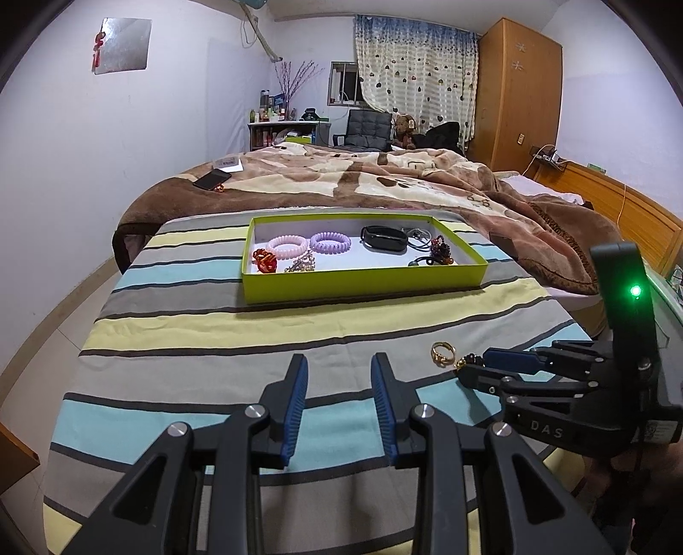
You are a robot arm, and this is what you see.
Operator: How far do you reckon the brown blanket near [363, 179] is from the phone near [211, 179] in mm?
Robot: 544 millimeters
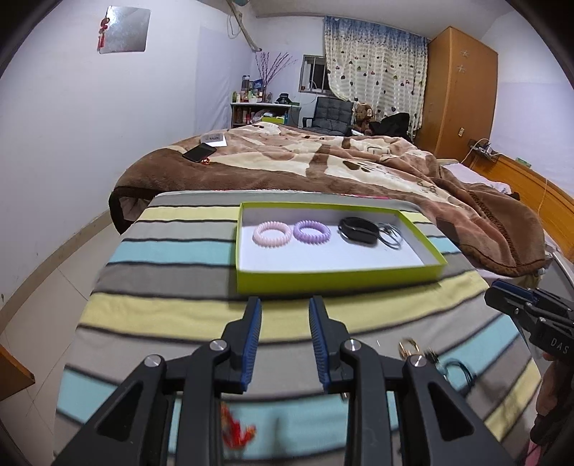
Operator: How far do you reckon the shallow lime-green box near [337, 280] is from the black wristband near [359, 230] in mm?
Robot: 117 millimeters
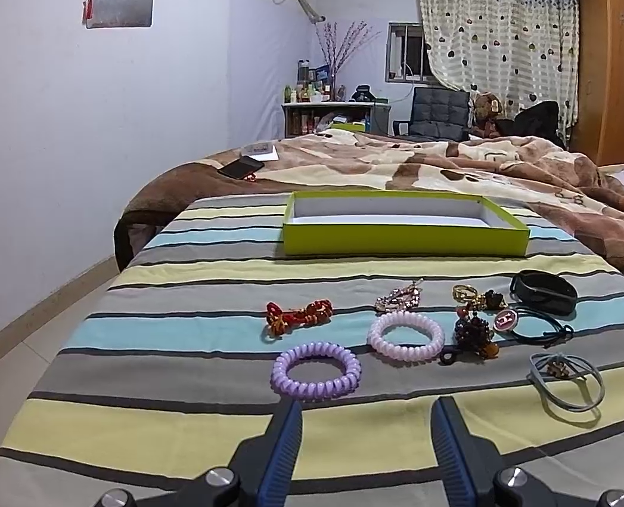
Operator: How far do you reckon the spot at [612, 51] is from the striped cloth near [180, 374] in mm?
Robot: 2393 millimeters
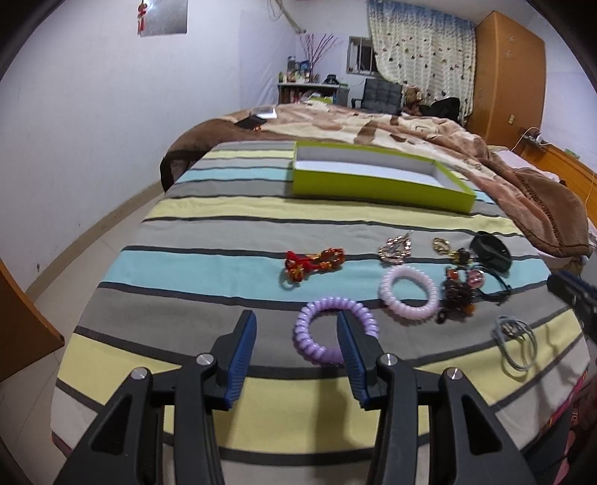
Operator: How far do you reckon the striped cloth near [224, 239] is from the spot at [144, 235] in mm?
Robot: 97 millimeters
